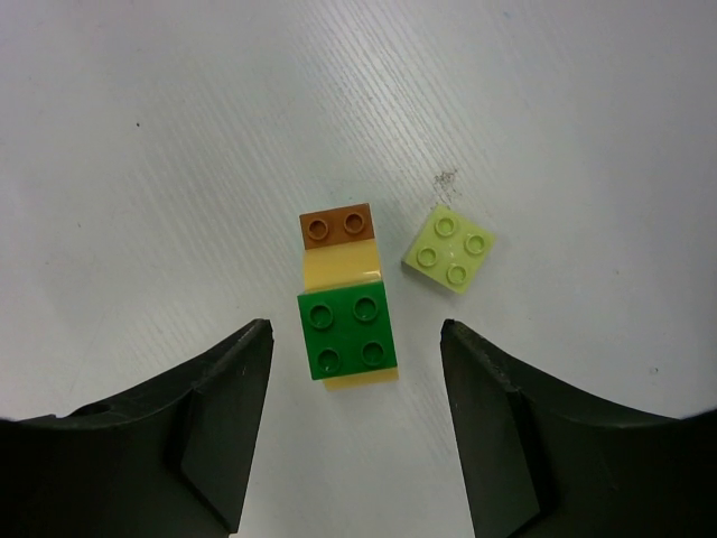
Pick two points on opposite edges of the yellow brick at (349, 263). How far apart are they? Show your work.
Actual size: about 3.1 cm
Edge pixels: (304, 271), (379, 258)
Apparent size = sqrt((379 - 304)^2 + (271 - 258)^2) = 76 px
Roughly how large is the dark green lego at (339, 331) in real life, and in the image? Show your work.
Actual size: about 3.0 cm
Edge pixels: (305, 337), (389, 323)
Apparent size = sqrt((389 - 305)^2 + (337 - 323)^2) = 85 px
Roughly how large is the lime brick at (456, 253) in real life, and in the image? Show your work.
Actual size: about 3.1 cm
Edge pixels: (420, 232), (479, 266)
Apparent size = sqrt((479 - 420)^2 + (266 - 232)^2) = 68 px
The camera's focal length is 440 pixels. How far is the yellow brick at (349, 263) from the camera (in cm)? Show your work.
Depth = focal length * actual size / apparent size = 440 * 3.1 / 76 = 17.9 cm
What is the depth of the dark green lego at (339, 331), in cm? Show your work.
Depth = focal length * actual size / apparent size = 440 * 3.0 / 85 = 15.5 cm
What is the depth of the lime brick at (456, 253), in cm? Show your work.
Depth = focal length * actual size / apparent size = 440 * 3.1 / 68 = 20.1 cm
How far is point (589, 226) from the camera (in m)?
0.217
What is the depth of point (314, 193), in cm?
22.1
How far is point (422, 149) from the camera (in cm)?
21.8
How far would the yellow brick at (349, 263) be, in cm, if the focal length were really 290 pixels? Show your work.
Depth = focal length * actual size / apparent size = 290 * 3.1 / 76 = 11.8 cm
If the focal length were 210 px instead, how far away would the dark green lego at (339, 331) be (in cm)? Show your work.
Depth = focal length * actual size / apparent size = 210 * 3.0 / 85 = 7.4 cm
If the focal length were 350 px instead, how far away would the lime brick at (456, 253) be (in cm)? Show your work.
Depth = focal length * actual size / apparent size = 350 * 3.1 / 68 = 16.0 cm
